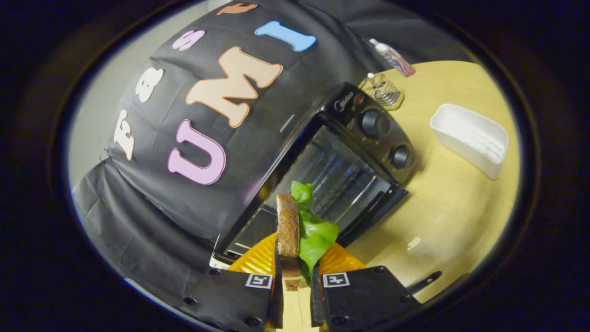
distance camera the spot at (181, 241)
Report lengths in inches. The depth is 23.9 inches.
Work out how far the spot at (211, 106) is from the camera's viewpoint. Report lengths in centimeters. Estimated at 53.7 centimeters.
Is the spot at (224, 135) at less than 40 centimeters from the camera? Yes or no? no
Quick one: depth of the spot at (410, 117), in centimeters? It's 26.2 centimeters away.
